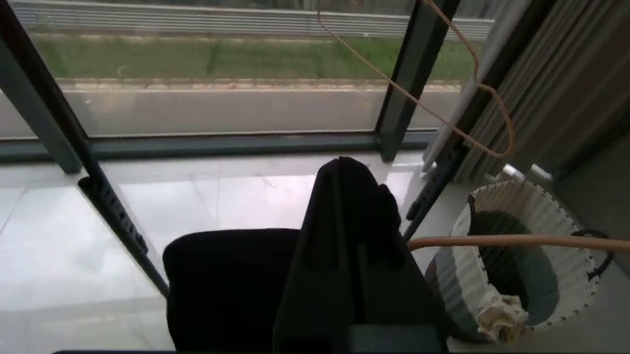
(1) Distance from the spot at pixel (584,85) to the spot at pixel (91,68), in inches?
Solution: 77.9
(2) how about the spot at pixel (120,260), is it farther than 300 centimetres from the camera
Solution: No
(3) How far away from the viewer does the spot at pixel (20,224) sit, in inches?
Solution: 47.2
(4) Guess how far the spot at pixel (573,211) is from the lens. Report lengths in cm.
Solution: 156.5
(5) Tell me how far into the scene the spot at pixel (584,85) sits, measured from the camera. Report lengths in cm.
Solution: 133.5
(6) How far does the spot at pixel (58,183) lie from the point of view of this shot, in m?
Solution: 1.322
